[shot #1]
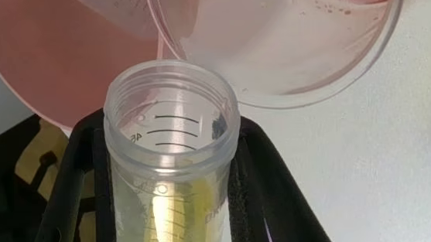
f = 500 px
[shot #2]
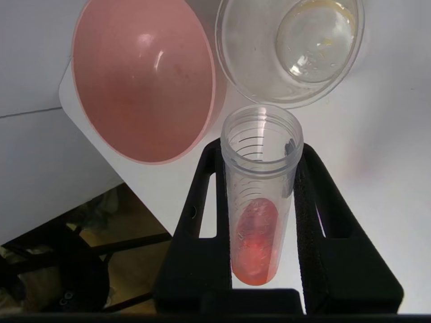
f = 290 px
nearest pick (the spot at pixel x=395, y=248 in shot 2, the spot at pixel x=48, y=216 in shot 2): the spot at pixel x=395, y=248 in shot 2
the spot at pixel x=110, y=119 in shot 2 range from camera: 294 millimeters
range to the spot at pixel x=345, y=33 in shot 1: 257 millimeters
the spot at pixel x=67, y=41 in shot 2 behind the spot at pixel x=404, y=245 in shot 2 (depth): 94 millimeters
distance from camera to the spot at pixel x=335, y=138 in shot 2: 258 millimeters
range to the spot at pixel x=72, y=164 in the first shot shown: 109 millimeters
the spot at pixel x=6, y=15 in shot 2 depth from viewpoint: 275 millimeters
